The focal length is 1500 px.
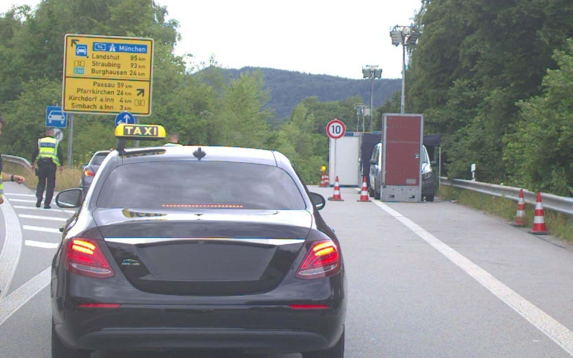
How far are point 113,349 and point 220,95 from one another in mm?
59662

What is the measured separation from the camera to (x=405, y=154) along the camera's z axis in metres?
46.0

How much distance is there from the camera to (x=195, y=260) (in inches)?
341

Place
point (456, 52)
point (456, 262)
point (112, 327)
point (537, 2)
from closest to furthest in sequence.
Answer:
point (112, 327) < point (456, 262) < point (537, 2) < point (456, 52)

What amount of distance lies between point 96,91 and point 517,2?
16819 millimetres

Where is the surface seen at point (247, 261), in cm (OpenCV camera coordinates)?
(-22, 47, 864)

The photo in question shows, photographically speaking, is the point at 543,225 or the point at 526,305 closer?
the point at 526,305

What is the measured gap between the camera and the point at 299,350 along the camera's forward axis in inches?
335

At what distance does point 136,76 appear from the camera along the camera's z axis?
56227 millimetres

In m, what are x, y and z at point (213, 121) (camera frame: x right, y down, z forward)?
(-3.15, -2.45, 64.67)

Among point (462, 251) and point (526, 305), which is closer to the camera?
point (526, 305)

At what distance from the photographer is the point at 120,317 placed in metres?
8.59

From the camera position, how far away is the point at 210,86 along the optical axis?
6774 cm

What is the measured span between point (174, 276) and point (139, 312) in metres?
0.32

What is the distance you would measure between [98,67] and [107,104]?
4.58 ft

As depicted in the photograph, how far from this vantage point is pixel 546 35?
1816 inches

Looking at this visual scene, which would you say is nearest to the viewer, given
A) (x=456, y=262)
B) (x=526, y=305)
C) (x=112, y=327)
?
(x=112, y=327)

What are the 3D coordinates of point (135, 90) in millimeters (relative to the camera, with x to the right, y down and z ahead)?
(-5638, -3305, 56248)

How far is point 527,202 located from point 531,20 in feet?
41.3

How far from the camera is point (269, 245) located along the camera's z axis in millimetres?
8640

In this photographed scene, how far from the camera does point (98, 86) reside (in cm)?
5606

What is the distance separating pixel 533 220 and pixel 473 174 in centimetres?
1934
